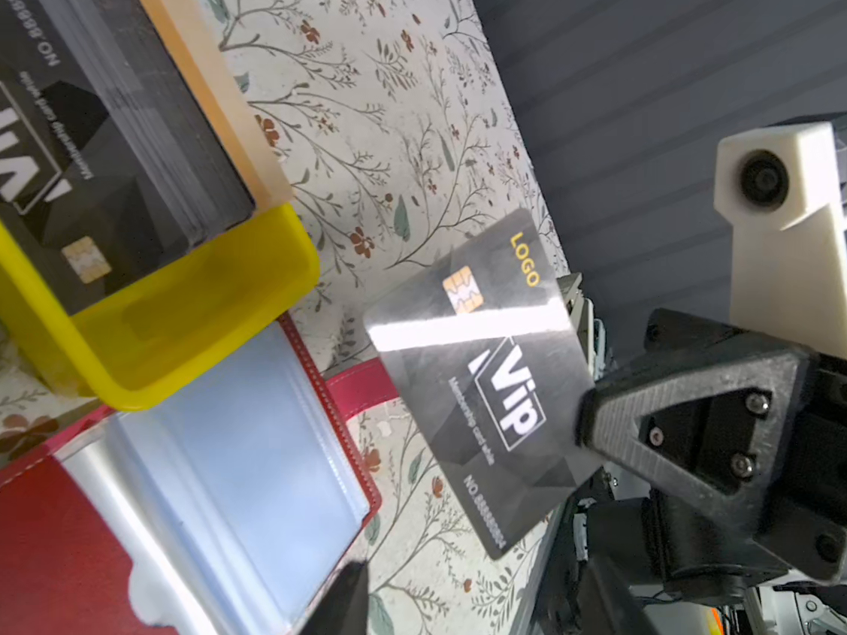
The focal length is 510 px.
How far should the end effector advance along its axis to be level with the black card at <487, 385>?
About 2.3 inches, forward only.
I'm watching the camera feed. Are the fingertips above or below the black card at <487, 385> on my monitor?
In the shot, the fingertips are below the black card at <487, 385>.
